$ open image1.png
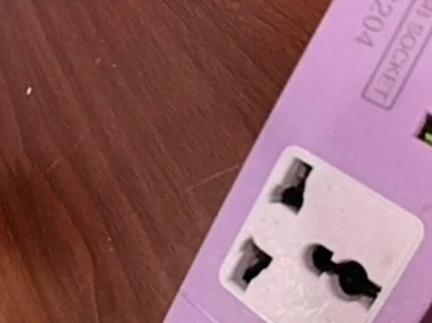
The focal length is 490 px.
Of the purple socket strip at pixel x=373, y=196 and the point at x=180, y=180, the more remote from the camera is the point at x=180, y=180.
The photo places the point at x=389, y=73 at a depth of 89 millimeters.
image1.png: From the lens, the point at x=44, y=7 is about 235 millimeters away.
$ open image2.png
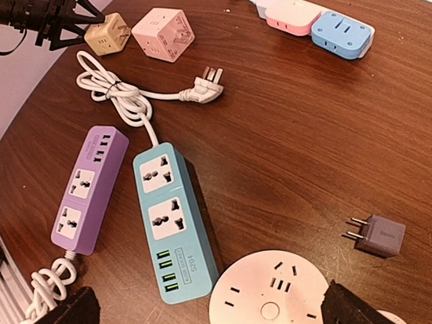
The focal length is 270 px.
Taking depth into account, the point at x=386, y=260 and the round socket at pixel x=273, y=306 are 113 millimeters apart.
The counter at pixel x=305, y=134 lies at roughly 269 millimeters from the camera.
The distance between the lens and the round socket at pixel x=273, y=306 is 184 millimeters.
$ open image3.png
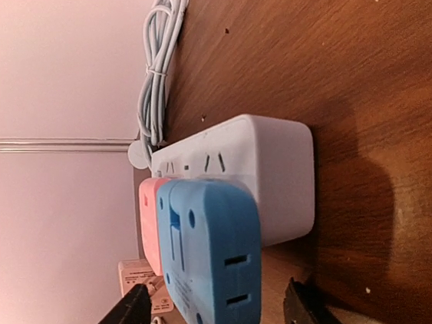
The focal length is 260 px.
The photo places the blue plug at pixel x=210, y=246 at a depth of 65 millimeters.
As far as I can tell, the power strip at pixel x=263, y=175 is 76 millimeters from the camera.
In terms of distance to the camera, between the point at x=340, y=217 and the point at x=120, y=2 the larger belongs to the point at x=120, y=2.
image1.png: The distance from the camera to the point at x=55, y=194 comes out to 197 millimeters.
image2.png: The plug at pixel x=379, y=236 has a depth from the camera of 183 millimeters.
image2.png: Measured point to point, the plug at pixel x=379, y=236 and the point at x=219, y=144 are 188 millimeters apart.
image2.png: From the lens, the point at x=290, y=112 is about 285 millimeters away.
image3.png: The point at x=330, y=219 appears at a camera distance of 81 millimeters.
